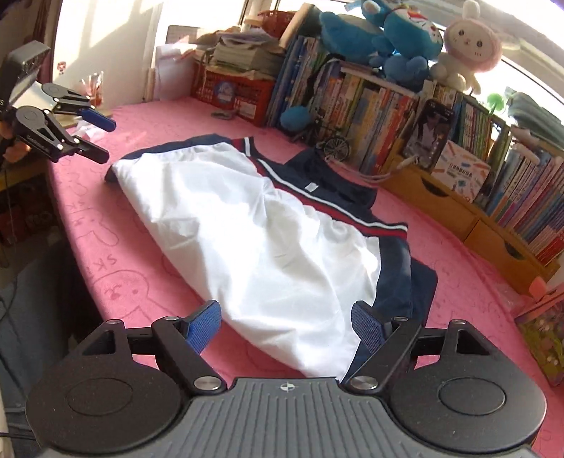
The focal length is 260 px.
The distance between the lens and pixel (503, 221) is 0.439 metres.
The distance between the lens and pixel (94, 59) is 0.502 metres.
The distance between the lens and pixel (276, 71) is 0.654 metres.
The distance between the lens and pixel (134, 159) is 0.335 metres.
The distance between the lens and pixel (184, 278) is 0.247 metres.
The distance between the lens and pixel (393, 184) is 0.564 metres.
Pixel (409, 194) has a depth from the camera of 0.548 metres.
